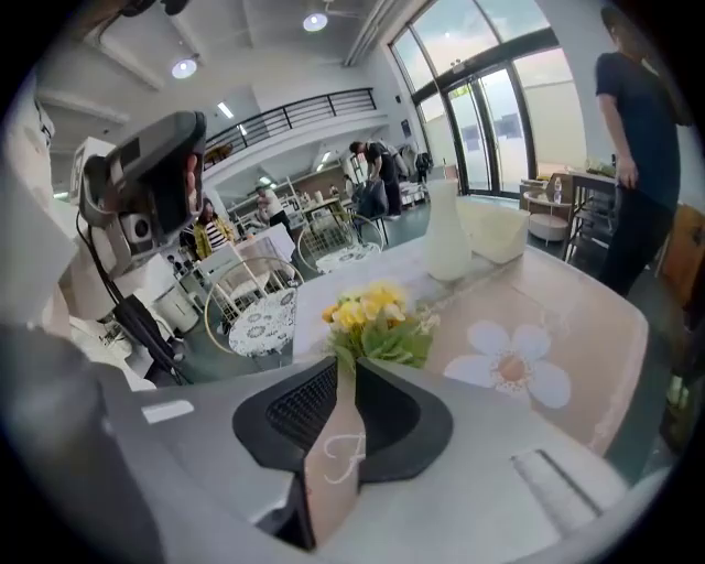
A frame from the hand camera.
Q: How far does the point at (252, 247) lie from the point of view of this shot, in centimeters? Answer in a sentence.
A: From the viewpoint of this photo, the point at (252, 247) is 134.0 cm away.
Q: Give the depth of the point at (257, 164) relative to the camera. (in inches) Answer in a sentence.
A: The camera is separated from the point at (257, 164) by 134.8 in.
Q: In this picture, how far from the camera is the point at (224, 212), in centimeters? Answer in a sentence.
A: The point at (224, 212) lies at roughly 350.7 cm from the camera.
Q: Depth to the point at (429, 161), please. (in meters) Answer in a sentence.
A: The point at (429, 161) lies at roughly 3.135 m from the camera.
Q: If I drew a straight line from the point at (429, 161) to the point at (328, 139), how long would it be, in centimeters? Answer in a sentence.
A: The distance of the point at (429, 161) from the point at (328, 139) is about 273.5 cm.
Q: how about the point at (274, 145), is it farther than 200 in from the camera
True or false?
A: false
